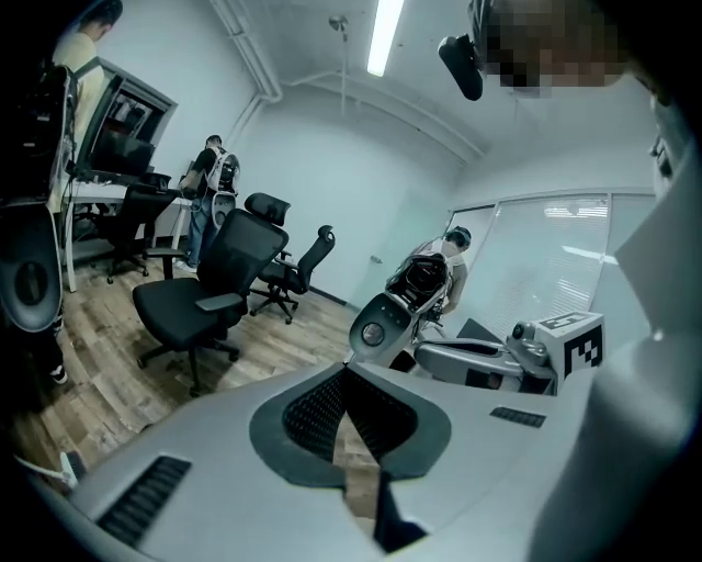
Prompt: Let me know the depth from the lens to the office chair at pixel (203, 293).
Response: 83cm

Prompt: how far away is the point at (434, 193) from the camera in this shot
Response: 247cm

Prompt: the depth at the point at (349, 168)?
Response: 233cm

